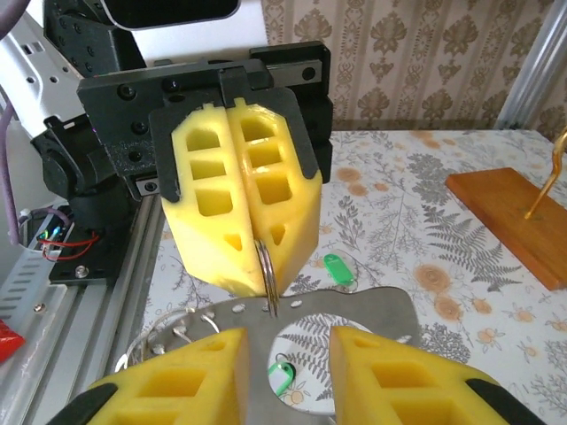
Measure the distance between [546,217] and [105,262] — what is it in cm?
56.5

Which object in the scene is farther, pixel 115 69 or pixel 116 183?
pixel 116 183

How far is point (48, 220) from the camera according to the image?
449mm

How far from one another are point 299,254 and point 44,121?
0.321 metres

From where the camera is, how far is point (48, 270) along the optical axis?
384mm

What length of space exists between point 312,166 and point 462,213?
1.488ft

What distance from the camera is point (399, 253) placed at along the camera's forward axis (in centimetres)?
42.9

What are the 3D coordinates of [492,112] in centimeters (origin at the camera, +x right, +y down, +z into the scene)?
(46.0, -22.4, 76.5)

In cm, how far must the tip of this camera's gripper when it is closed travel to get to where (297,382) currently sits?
24.3

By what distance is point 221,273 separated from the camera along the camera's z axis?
10.3 cm

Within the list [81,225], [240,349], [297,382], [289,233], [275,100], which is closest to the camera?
[240,349]

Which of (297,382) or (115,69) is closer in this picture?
(115,69)

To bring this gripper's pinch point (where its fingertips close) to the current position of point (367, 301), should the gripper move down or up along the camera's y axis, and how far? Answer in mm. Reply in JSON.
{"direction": "down", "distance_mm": 61}

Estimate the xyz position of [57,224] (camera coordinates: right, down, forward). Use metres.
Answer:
(-0.298, 0.016, 0.445)

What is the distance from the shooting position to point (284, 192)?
4.44 inches

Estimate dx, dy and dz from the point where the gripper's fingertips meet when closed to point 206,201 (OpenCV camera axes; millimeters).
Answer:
(-26, -39, 13)

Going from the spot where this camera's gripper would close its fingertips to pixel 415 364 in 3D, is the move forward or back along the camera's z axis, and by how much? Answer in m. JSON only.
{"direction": "back", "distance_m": 0.023}

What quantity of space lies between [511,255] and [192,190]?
46.0cm

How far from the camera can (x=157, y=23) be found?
120 mm

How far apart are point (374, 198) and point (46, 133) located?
0.407 m

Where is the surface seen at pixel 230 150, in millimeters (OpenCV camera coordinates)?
(-18, -20, 111)

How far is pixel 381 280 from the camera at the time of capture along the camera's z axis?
39.8 cm

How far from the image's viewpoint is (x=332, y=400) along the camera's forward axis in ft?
0.972

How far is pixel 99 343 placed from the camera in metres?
0.327

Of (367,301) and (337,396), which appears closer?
(337,396)

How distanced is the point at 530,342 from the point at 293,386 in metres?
0.244

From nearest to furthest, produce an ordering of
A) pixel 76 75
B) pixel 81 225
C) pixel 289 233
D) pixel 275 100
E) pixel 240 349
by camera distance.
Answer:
pixel 240 349, pixel 289 233, pixel 275 100, pixel 76 75, pixel 81 225
